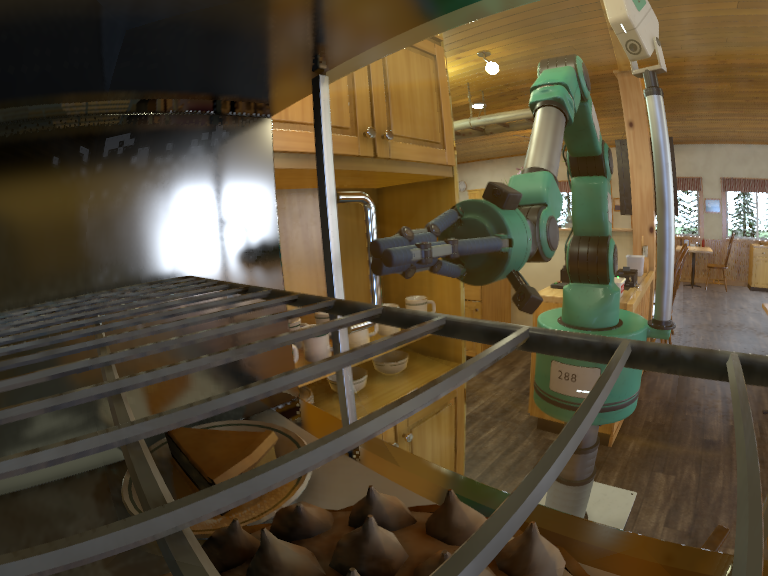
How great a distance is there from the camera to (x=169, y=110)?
11.91 inches

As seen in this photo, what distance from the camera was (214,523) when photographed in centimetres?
21.1

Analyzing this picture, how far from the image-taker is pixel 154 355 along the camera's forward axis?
0.321 m

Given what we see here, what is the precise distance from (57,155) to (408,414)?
0.367m

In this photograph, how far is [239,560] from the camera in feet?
0.427

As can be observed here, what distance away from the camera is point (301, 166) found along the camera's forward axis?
0.843m

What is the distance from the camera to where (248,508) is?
23.5 centimetres

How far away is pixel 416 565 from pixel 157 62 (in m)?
0.331

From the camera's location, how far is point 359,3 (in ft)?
0.586

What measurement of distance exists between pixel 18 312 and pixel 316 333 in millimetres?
276

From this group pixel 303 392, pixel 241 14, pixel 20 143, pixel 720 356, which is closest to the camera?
pixel 720 356

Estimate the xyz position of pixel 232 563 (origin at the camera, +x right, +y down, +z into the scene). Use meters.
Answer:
(-0.067, 0.122, 0.128)

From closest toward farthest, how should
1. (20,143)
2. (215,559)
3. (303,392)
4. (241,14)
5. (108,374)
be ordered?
(108,374)
(215,559)
(241,14)
(20,143)
(303,392)

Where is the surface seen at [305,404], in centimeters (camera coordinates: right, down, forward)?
(-9.3, 13.8, 42.9)

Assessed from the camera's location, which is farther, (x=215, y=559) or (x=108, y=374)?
(x=215, y=559)

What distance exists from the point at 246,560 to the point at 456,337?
136mm

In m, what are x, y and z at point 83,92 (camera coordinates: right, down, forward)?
(-0.236, -0.154, 0.206)

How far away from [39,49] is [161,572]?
337 millimetres

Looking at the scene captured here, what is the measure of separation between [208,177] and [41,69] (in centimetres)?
20.8

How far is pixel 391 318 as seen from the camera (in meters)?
0.141

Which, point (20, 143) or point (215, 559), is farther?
point (20, 143)

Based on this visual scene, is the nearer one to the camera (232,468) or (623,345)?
(623,345)

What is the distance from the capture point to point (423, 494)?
0.857 ft
